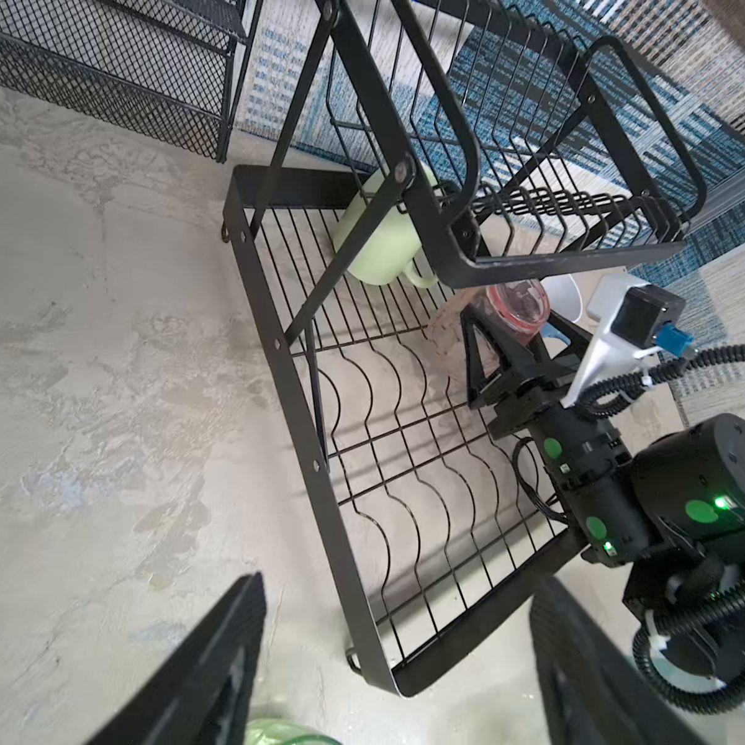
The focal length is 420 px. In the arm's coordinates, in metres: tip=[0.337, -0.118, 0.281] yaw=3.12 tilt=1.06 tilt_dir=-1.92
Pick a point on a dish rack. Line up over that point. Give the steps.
Dish rack: pixel (287, 361)
Spot straight below the gripper: (218, 606)
Gap right in the image ≈ 0.010 m
Gap up in the image ≈ 0.158 m
Image right, in the arm's axes = (cos(yaw), sin(yaw)) = (cos(3.12), sin(3.12)) = (-1.000, 0.022)
Image up, in the arm's axes = (-sin(yaw), cos(yaw)) = (-0.022, -1.000)
Move = gap right * image right + gap up * image up = 0.010 * (-1.000, 0.022) + 0.158 * (-0.022, -1.000) = (-0.013, -0.158) m
New position = tip + move = (0.337, -0.118) + (-0.013, -0.158) = (0.324, -0.276) m
Distance to move = sqrt((-0.013)^2 + (-0.158)^2) = 0.159 m
Lined up to begin with (within 0.02 m)? 0.159 >= 0.02, so no
